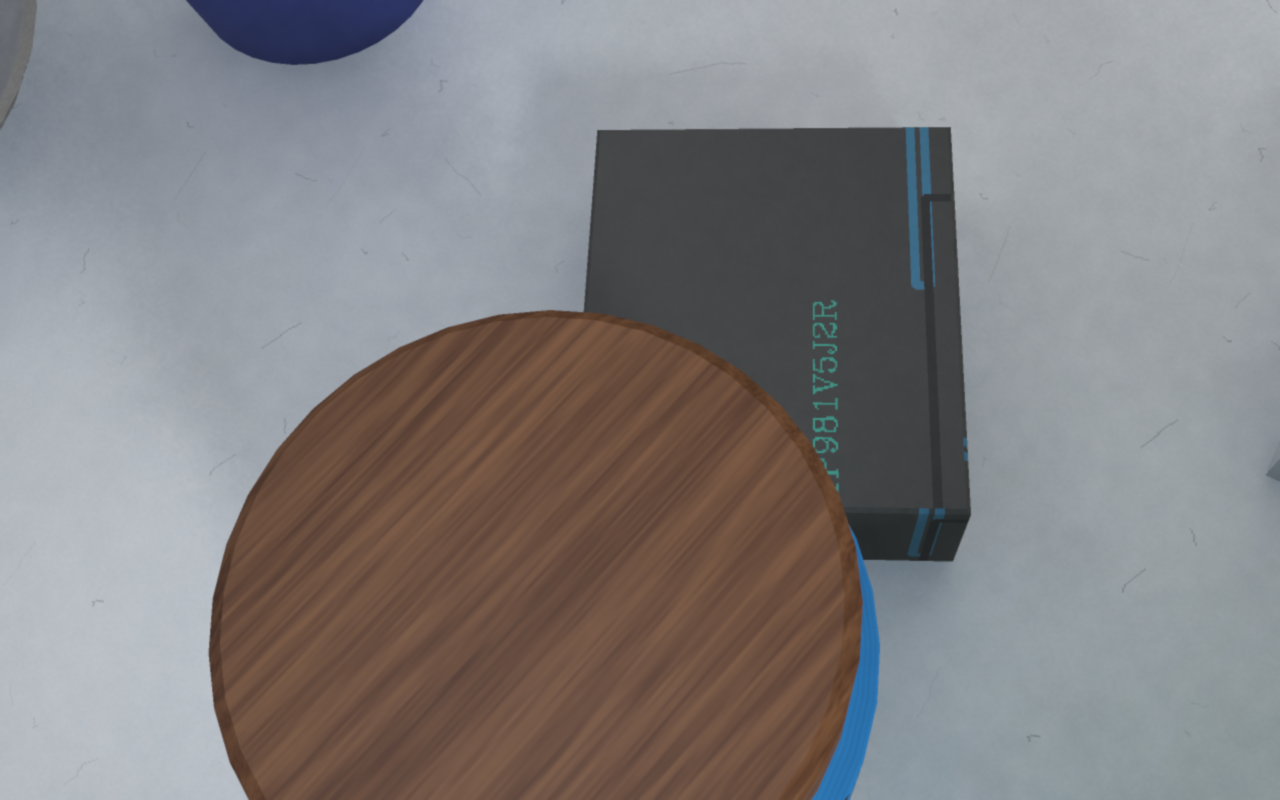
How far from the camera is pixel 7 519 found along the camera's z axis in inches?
11.49

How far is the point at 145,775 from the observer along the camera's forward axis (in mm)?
267

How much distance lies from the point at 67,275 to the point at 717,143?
0.152 metres

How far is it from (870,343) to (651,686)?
0.430ft

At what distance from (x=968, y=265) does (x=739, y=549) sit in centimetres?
16.7

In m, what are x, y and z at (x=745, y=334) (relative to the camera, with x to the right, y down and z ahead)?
(0.020, -0.012, 0.264)

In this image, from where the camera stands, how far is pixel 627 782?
0.457ft

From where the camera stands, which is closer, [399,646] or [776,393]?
[399,646]

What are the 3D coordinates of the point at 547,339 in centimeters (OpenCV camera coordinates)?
(-1.1, -0.7, 16.1)

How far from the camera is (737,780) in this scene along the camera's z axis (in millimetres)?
138

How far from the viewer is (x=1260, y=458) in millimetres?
274

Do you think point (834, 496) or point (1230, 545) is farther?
point (1230, 545)

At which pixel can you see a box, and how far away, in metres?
(809, 297), 0.266 metres

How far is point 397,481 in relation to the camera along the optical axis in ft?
0.509

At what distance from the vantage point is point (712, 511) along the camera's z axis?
0.494 feet

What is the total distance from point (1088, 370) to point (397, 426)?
175mm

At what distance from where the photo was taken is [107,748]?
27.0cm

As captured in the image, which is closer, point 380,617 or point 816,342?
point 380,617
